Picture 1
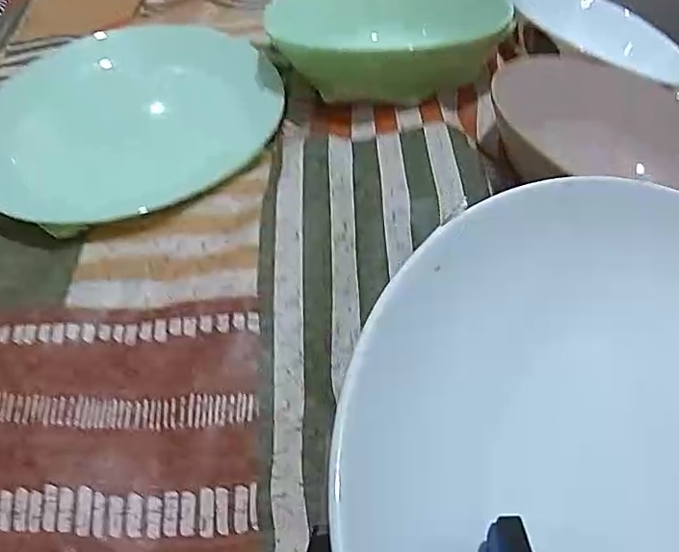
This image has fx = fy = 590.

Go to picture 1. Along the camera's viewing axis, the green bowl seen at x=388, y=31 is 36.7 cm out.
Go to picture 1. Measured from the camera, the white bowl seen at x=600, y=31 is 39.9 cm away.
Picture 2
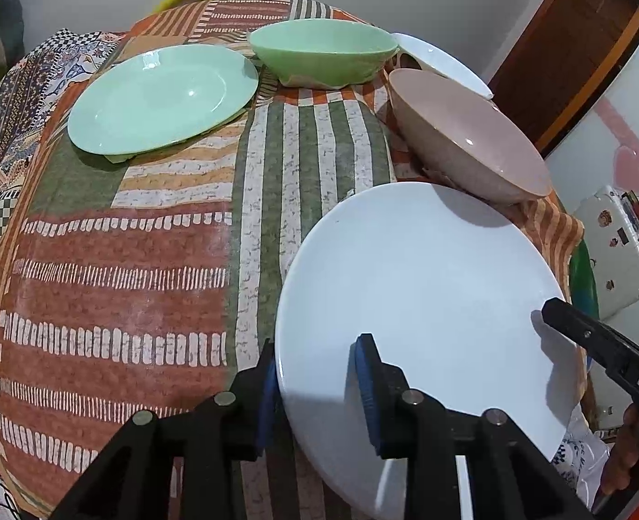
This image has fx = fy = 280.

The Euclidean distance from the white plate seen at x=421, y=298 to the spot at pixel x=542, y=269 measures 10.8 cm.
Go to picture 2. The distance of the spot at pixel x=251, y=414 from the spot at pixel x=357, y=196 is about 11.4 cm.
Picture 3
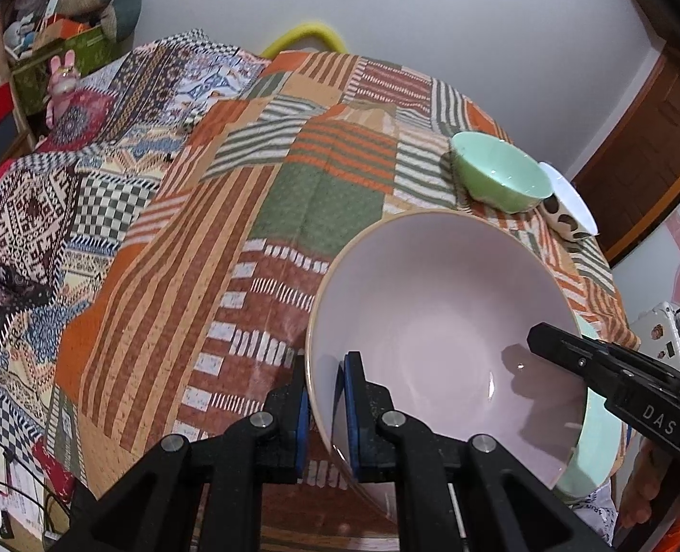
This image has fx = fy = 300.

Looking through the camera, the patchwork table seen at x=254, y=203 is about 24.8 cm away.
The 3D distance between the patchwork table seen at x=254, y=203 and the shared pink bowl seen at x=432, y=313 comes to 17.6 cm.
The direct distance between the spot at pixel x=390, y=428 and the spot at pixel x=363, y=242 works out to 8.4 cm.
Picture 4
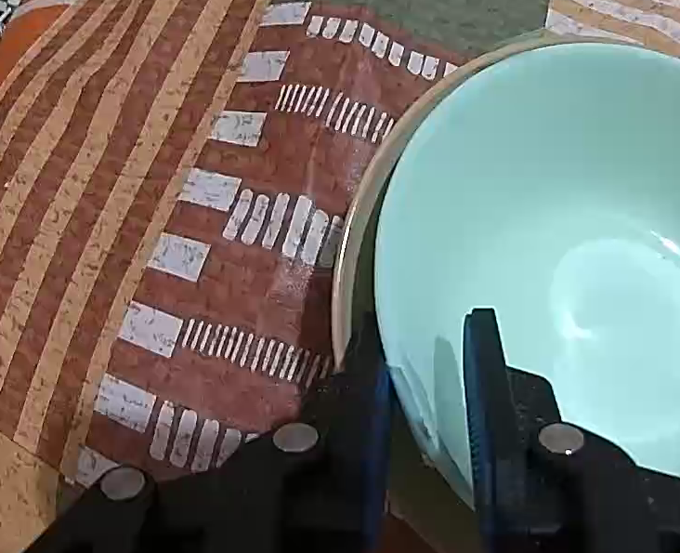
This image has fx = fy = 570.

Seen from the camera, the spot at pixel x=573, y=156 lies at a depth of 14.8 cm.
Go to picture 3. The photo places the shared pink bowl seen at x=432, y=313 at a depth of 16.2 cm.
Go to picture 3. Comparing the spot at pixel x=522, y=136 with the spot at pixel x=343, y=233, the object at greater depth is the spot at pixel x=522, y=136.
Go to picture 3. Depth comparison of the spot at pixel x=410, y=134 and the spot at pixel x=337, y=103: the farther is the spot at pixel x=337, y=103.
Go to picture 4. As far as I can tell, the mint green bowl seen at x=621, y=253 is 15.5 cm from the camera.
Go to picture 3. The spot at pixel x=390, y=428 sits 7.1 cm from the camera.
